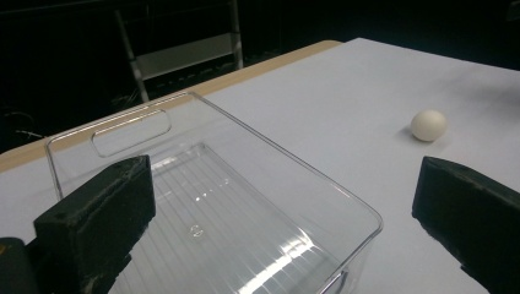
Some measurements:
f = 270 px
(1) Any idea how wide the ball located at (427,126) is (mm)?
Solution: 43 mm wide.
